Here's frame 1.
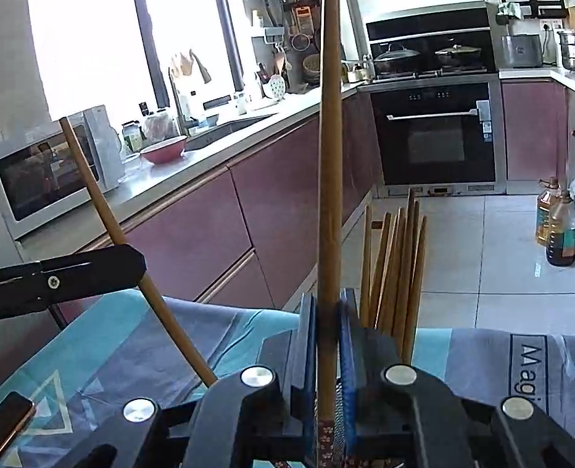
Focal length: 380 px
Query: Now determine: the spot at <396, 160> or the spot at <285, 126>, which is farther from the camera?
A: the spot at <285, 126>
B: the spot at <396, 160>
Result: B
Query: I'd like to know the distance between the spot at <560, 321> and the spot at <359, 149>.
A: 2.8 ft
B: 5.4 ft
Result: B
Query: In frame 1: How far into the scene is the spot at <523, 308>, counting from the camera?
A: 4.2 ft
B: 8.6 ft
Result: A
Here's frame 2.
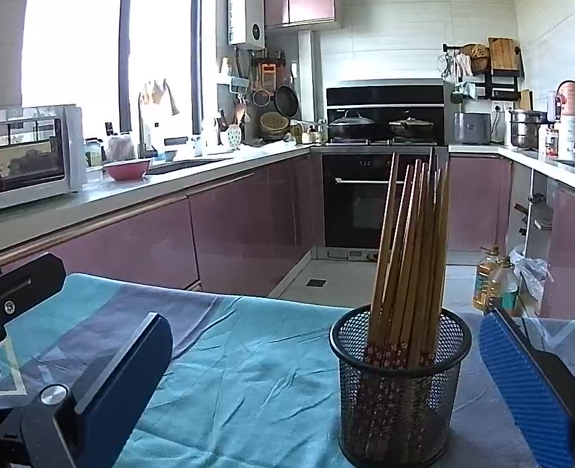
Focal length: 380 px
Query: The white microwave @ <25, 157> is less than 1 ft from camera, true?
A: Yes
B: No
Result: B
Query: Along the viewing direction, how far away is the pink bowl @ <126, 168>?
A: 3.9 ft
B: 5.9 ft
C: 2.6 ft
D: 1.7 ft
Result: A
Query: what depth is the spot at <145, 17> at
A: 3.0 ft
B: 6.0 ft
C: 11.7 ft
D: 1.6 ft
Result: B
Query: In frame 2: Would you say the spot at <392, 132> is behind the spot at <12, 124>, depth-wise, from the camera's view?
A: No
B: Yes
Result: B
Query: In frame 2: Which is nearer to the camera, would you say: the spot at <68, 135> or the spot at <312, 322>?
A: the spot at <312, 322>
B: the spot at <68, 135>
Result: A
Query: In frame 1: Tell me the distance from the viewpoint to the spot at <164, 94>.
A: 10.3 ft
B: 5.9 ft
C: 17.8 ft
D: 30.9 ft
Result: B
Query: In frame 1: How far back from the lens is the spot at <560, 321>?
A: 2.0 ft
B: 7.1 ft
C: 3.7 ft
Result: C
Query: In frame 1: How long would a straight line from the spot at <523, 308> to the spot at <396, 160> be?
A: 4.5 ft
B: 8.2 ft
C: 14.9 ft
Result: A
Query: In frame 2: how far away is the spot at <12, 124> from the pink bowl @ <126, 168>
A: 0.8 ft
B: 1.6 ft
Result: B
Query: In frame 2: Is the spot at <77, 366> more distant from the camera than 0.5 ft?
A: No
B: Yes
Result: B
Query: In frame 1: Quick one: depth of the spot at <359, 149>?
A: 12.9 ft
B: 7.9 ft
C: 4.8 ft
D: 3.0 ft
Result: B
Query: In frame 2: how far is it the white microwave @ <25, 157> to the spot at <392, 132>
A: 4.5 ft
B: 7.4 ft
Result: B
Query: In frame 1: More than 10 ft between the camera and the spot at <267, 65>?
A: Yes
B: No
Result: B
